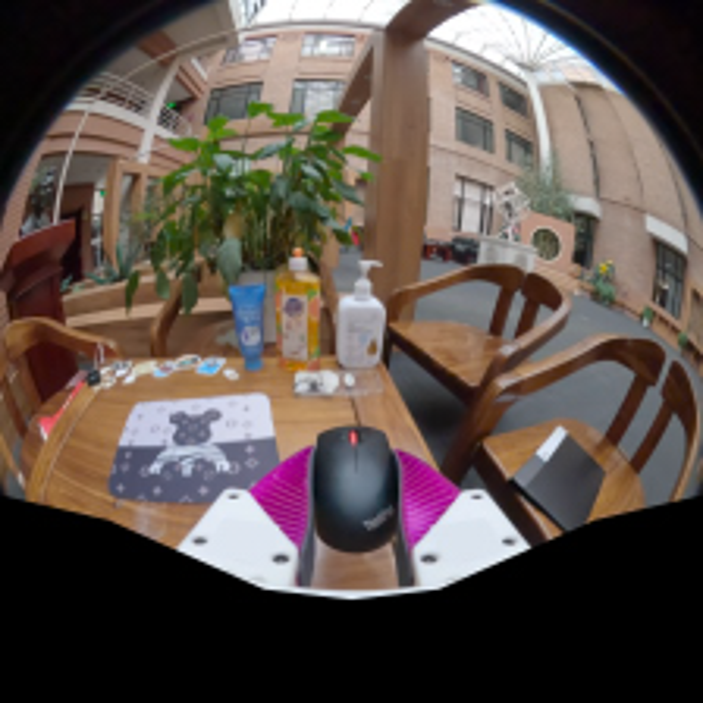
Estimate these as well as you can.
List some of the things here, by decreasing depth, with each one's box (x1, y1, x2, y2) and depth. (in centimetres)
green potted plant: [515, 151, 574, 223]; 512.1 cm
wooden chair: [383, 264, 571, 402]; 96.2 cm
white pump bottle: [336, 260, 386, 370]; 48.7 cm
blue squeeze tube: [229, 282, 267, 370]; 45.2 cm
yellow dish soap bottle: [276, 248, 320, 370]; 44.3 cm
gray mouse pad: [110, 395, 279, 502]; 30.2 cm

